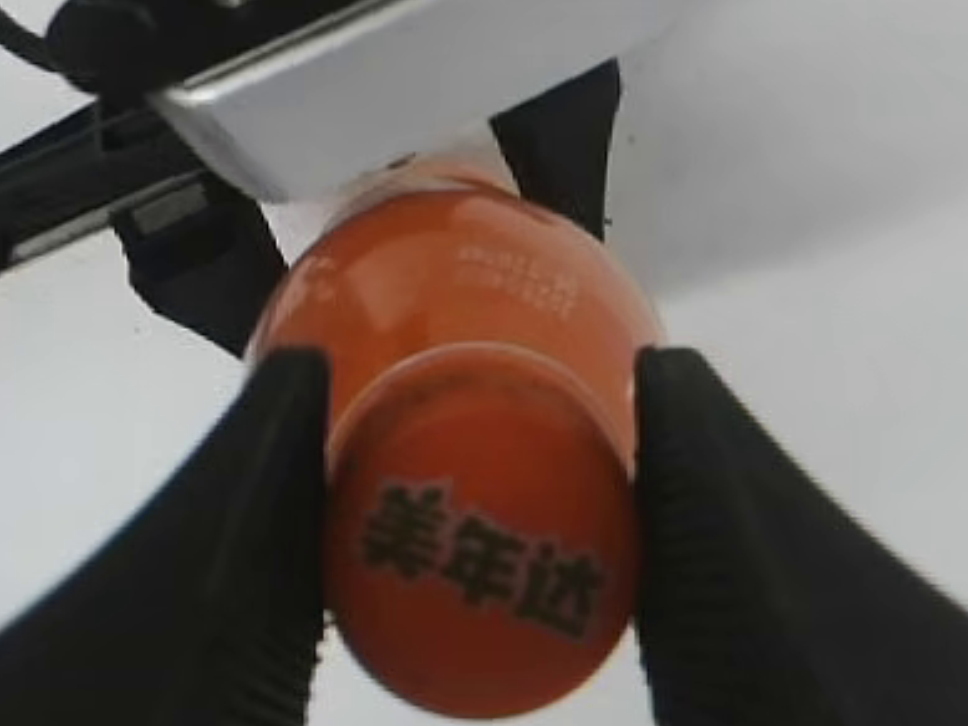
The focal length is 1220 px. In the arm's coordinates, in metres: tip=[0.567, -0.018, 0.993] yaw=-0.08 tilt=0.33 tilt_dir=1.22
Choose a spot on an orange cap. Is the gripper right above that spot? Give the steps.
Orange cap: at (486, 563)
Going straight down, the gripper lands at: (487, 442)
Error right in the picture ~ -0.001 m
Error up in the picture ~ -0.011 m
Picture right, in the arm's axes = (cos(yaw), sin(yaw)) = (cos(-0.08), sin(-0.08)) = (0.997, -0.080)
Picture up, in the arm's axes = (-sin(yaw), cos(yaw)) = (0.080, 0.997)
Move = error right * picture right + error up * picture up = -0.001 * (0.997, -0.080) + (-0.011) * (0.080, 0.997) = (-0.002, -0.011) m
Goal = tip + move = (0.567, -0.018) + (-0.002, -0.011) = (0.565, -0.029) m
Distance to move = sqrt((-0.002)**2 + (-0.011)**2) = 0.011 m
Lined up (within 0.02 m)? 0.011 < 0.02, so yes
